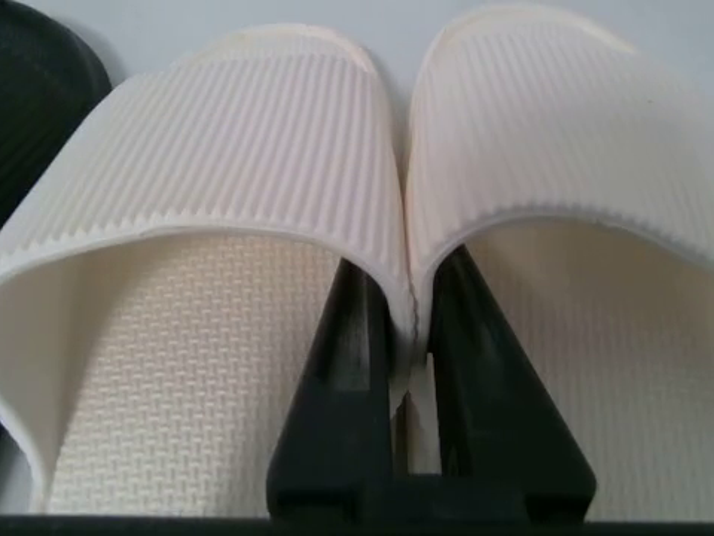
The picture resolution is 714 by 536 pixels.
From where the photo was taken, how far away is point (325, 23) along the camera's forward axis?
0.18m

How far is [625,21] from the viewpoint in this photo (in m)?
0.18

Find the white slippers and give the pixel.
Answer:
[238, 164]

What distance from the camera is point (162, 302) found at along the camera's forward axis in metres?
0.15

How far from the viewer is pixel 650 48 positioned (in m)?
0.19
